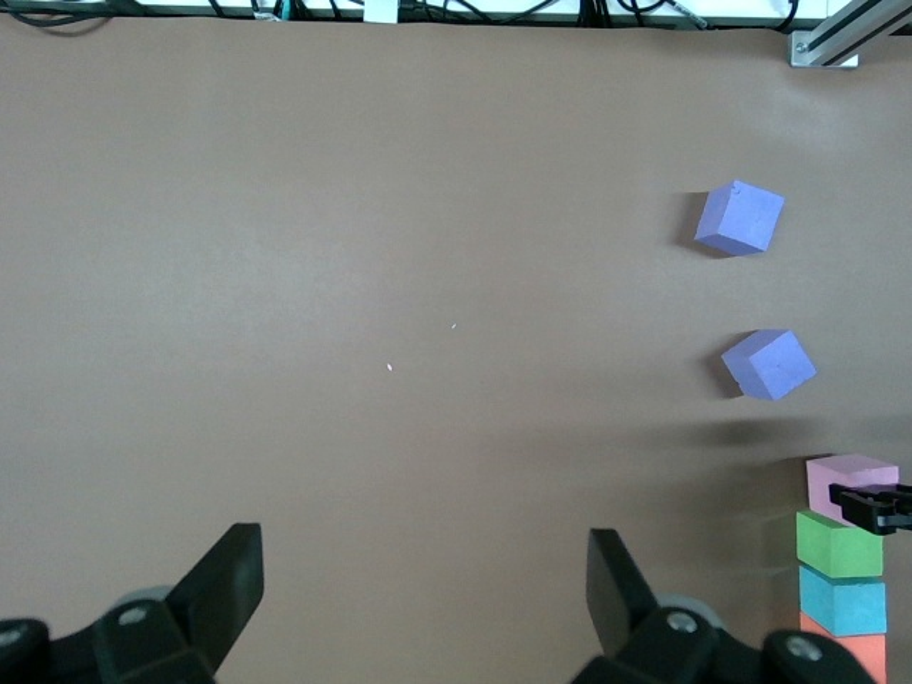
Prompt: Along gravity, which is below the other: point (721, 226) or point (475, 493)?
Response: point (475, 493)

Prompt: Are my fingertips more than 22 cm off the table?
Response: yes

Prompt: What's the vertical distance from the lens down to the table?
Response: 65.4 cm

